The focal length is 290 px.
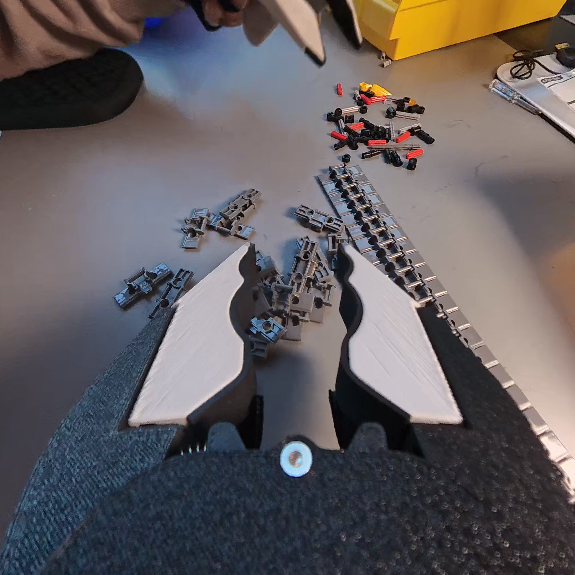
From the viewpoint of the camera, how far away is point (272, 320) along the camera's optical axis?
0.170 meters

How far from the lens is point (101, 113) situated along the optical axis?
284mm

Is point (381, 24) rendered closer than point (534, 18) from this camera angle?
Yes

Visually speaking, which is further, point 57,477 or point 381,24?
point 381,24

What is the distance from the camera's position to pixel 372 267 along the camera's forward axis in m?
0.112

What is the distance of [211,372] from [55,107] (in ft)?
1.135

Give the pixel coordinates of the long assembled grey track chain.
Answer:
[375, 232]

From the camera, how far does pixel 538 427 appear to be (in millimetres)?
145

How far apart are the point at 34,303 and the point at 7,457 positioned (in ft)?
0.294

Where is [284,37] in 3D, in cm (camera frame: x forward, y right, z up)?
(36.1, -0.2, 33.2)

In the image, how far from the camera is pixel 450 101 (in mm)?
280

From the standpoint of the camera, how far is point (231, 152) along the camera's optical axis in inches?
10.22

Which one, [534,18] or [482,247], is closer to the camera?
[482,247]

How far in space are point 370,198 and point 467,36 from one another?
0.304m

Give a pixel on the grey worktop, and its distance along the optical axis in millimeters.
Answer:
(106, 173), 254 millimeters

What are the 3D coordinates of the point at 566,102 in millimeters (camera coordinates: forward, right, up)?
(247, 262, 174)

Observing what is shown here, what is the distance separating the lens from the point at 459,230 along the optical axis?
0.676ft

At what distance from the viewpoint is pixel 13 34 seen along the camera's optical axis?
253 mm

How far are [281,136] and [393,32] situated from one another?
175mm
